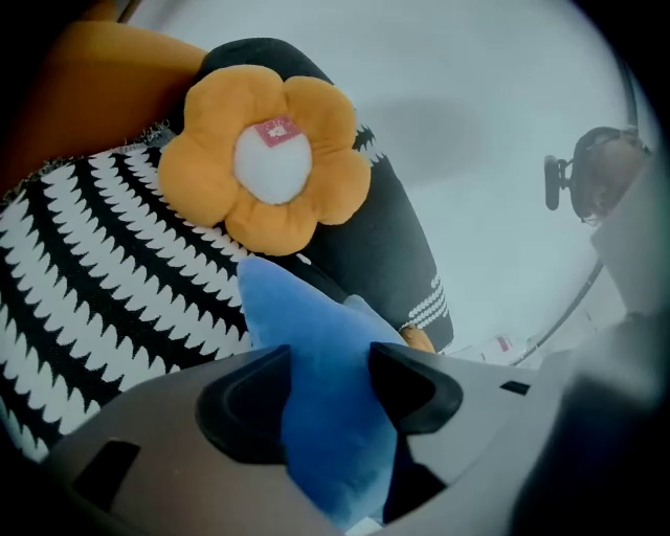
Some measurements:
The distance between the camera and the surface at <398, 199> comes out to 32.8 cm.
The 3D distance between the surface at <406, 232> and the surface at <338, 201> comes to 22.8 cm.
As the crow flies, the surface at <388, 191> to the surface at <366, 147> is 10.2 cm.
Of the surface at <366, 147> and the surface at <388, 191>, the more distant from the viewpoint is the surface at <388, 191>.
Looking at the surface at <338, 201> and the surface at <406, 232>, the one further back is the surface at <406, 232>.
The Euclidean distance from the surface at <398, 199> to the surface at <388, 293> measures 26.7 cm.
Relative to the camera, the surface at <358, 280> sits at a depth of 41.2 cm.
